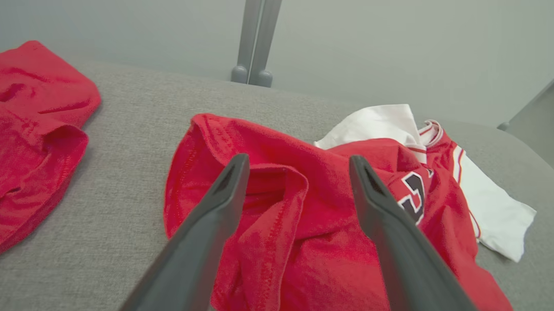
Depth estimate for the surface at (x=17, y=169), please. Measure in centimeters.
Approximately 18.4 centimetres.

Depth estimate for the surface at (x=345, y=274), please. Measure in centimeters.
Approximately 15.7 centimetres.

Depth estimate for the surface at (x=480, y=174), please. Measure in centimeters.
Approximately 33.1 centimetres.

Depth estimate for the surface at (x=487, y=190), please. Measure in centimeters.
Approximately 31.3 centimetres.

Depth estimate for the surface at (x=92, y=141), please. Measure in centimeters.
Approximately 22.7 centimetres.

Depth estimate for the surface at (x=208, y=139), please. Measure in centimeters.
Approximately 17.3 centimetres.

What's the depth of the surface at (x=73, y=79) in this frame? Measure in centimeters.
Its depth is about 26.9 centimetres.

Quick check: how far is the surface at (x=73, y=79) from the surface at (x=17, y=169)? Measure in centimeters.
approx 12.8 centimetres

